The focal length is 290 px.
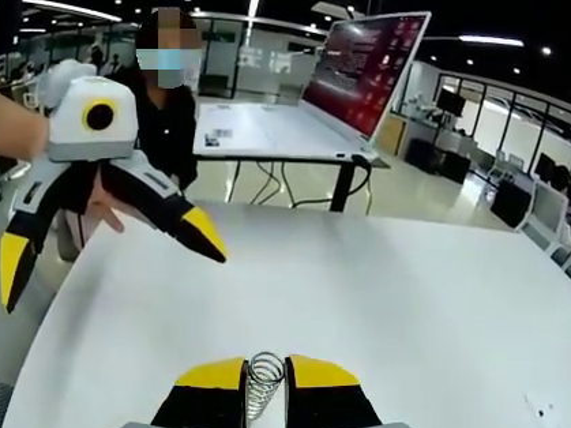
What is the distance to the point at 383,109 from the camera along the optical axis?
375 mm

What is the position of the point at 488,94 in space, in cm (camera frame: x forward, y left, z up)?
(447.3, -418.9, 248.1)

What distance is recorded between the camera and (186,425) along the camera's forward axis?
0.057 m

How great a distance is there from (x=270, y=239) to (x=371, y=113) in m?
0.243

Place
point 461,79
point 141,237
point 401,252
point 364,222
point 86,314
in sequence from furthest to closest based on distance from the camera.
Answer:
1. point 461,79
2. point 364,222
3. point 401,252
4. point 141,237
5. point 86,314

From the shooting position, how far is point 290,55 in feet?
16.401

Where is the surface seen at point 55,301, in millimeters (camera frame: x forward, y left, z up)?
(237, 255, -95)

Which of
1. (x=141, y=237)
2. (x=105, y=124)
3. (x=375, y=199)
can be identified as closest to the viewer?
(x=105, y=124)

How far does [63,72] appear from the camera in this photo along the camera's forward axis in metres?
0.156

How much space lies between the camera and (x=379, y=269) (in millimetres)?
423

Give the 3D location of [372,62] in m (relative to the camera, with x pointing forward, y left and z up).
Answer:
(0.414, -0.147, 0.249)

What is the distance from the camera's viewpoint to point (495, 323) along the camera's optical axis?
1.128ft

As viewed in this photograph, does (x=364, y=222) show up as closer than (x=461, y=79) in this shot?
Yes

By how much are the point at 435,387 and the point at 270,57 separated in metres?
5.763

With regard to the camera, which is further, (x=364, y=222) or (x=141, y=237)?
(x=364, y=222)

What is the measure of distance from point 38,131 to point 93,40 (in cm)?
619.7

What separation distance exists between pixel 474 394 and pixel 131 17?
6424 mm

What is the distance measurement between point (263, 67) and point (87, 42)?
3.639 metres

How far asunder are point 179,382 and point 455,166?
5.476 metres

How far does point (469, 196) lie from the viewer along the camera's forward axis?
163.05 inches

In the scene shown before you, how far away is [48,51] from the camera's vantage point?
3.651 metres

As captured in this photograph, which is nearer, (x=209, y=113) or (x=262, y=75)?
(x=209, y=113)

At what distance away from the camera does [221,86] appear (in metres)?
5.192
